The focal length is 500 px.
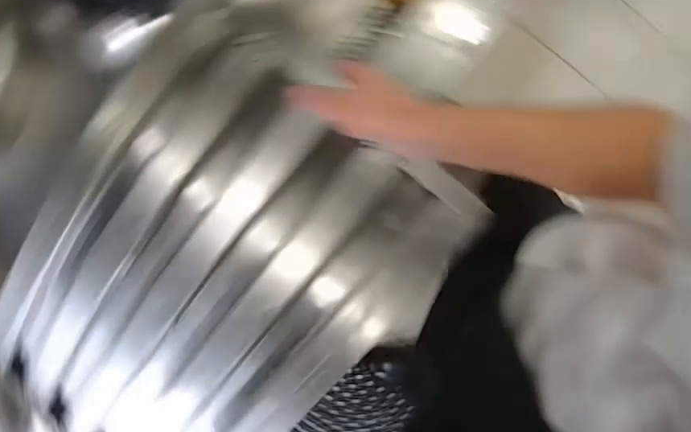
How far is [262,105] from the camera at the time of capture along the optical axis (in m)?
0.50

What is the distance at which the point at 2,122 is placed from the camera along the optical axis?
0.60 meters

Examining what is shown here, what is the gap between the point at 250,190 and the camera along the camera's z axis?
50.0cm

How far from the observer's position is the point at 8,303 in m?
0.56

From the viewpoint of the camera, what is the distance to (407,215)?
51.1 cm

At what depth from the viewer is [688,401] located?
12.1 cm
